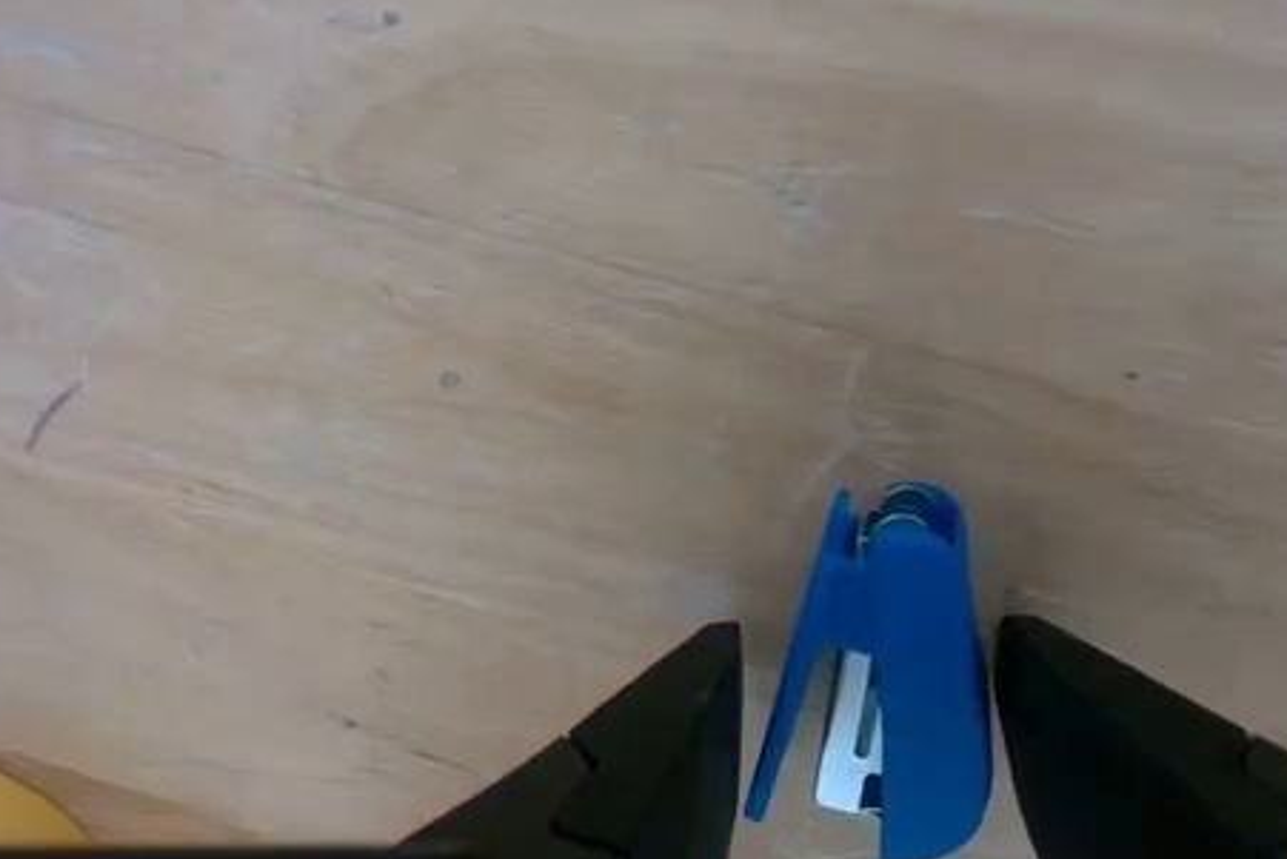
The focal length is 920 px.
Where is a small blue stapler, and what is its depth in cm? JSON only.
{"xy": [897, 689], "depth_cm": 9.5}
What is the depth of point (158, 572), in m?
0.12
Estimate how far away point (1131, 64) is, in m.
0.08
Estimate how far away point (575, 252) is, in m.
0.10
